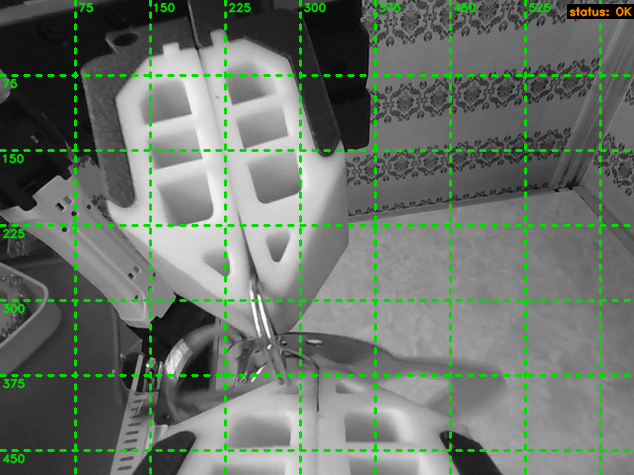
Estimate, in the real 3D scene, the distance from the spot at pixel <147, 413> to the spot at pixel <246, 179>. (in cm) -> 58.0
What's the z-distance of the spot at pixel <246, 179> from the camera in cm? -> 8.1
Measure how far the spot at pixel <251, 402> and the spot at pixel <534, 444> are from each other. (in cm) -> 53.3
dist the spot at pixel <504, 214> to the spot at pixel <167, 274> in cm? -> 77.7
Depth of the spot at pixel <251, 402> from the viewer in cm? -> 7.4
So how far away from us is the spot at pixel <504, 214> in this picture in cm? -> 75.2
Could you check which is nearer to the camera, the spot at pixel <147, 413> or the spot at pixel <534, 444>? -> spot at pixel <534, 444>
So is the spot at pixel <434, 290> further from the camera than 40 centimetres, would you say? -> yep
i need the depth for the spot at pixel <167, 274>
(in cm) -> 8.5
